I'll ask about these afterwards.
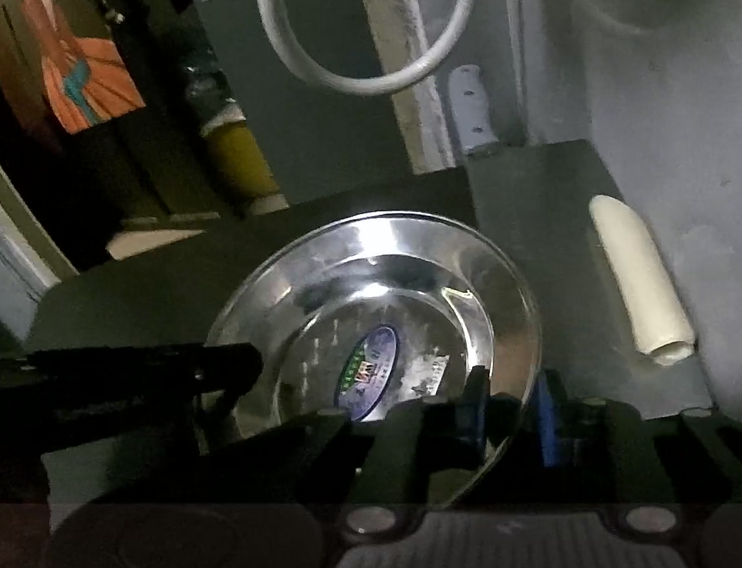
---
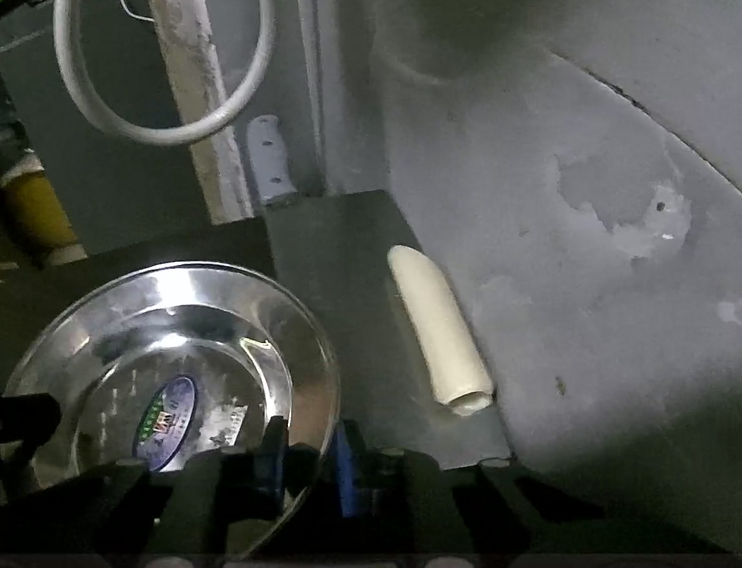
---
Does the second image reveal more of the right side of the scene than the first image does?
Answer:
Yes
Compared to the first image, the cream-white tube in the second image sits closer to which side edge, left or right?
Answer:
Left
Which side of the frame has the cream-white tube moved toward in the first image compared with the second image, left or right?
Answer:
Right
